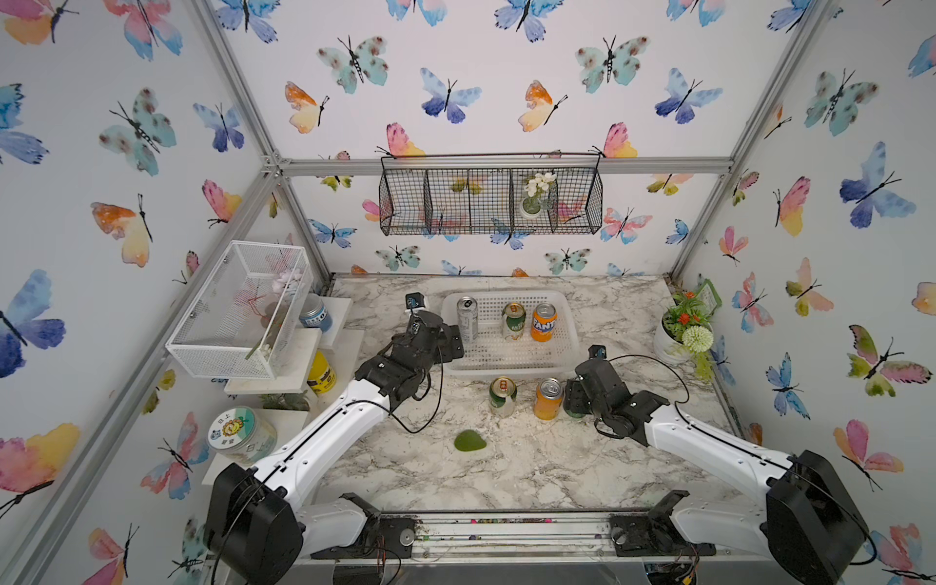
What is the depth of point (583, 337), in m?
1.08
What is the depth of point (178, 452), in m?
0.68
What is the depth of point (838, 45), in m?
0.74
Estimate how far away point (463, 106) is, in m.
0.87
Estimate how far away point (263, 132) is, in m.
0.88
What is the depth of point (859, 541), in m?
0.43
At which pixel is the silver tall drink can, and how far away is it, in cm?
(467, 306), 95.9 cm
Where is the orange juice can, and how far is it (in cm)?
(549, 395), 84.4 cm
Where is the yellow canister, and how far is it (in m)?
(322, 376), 0.889 m
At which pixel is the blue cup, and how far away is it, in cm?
(313, 312), 83.4 cm
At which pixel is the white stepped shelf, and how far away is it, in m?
(314, 362), 0.774 m
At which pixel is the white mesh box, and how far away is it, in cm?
(247, 313), 75.4 cm
